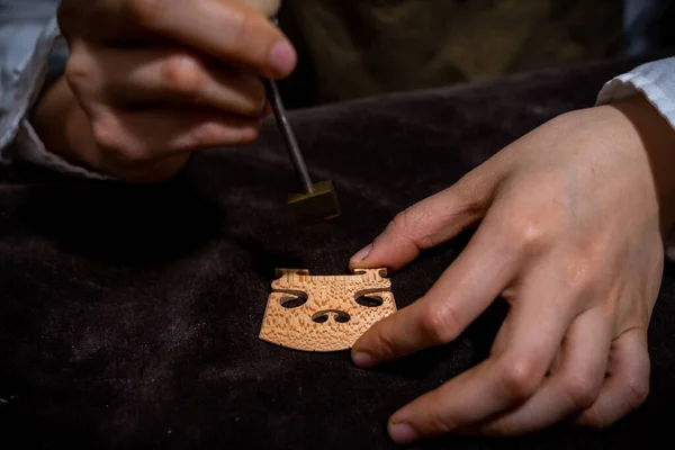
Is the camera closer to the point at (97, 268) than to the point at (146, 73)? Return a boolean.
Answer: False
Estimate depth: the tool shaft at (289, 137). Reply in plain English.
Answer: The tool shaft at (289, 137) appears at a camera distance of 31.7 cm.
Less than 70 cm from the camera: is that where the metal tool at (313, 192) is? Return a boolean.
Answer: True
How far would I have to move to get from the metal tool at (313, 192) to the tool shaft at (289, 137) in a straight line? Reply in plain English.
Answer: The 3D distance between the metal tool at (313, 192) and the tool shaft at (289, 137) comes to 2.1 cm.
